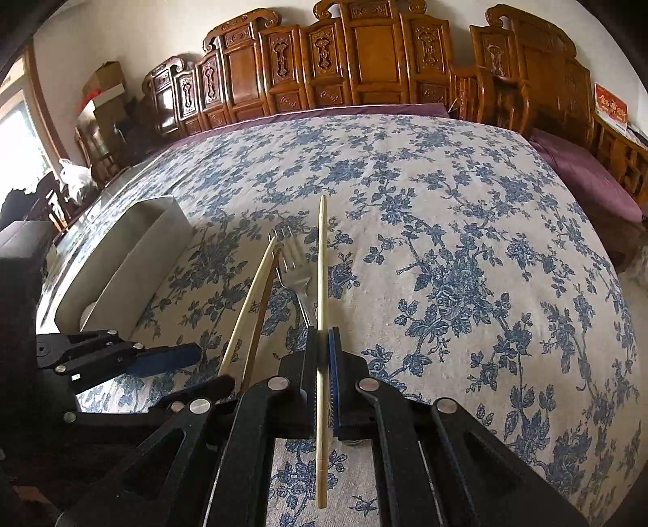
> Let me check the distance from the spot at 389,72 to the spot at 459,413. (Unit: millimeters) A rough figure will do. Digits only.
1216
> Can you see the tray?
Yep.
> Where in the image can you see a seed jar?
Not visible.
